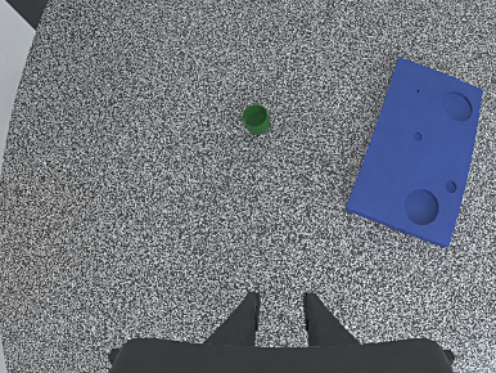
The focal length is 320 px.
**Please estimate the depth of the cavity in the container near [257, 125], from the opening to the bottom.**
1.8 cm.

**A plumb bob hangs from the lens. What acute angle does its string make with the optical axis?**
19°.

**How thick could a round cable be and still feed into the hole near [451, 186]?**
1.5 cm.

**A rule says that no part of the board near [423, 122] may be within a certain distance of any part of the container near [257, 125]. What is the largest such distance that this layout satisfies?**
12.3 cm.

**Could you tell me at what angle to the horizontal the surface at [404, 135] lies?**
0°.

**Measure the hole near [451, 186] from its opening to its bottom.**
0.5 cm.

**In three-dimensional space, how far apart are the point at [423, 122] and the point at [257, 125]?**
20.6 cm.

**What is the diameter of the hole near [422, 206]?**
4.1 cm.

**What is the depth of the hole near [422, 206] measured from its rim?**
0.9 cm.

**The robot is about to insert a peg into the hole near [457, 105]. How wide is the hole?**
4.4 cm.

